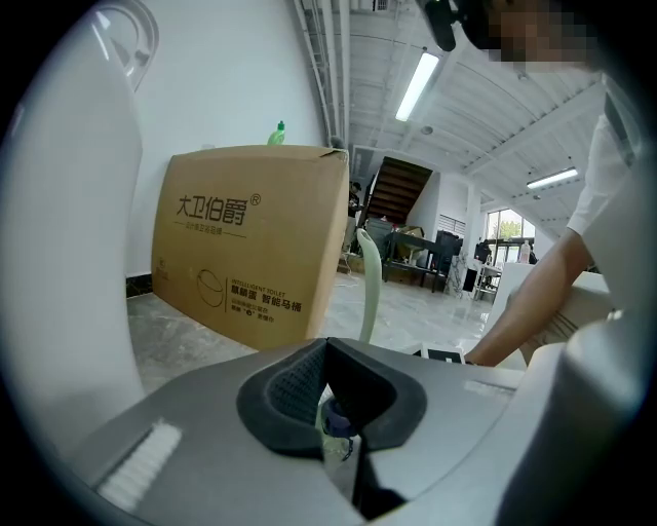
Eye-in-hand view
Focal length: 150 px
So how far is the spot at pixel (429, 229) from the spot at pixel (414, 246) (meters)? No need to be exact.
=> 1.1
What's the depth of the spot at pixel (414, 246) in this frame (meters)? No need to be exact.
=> 2.4
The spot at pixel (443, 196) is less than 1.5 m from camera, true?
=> No
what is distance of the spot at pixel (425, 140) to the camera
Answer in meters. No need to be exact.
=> 2.2
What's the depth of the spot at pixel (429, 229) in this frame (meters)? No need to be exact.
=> 3.0
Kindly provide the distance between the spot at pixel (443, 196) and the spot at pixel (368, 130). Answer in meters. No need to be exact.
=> 2.3
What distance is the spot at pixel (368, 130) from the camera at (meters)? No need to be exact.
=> 2.5
